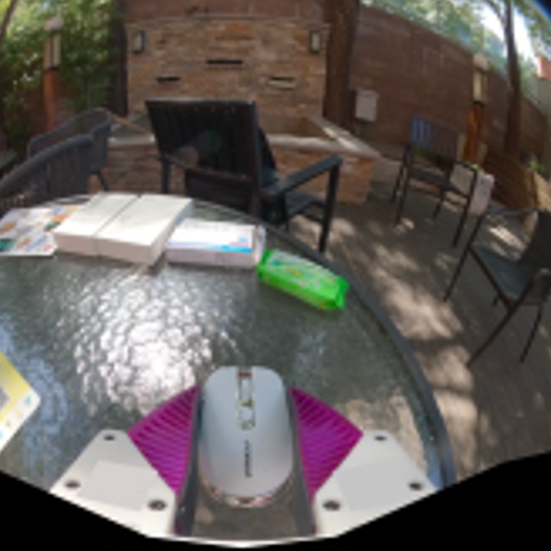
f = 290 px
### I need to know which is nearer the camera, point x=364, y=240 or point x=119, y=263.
point x=119, y=263

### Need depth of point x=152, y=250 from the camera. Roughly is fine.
30 cm

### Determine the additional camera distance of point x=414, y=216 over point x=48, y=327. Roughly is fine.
215 cm

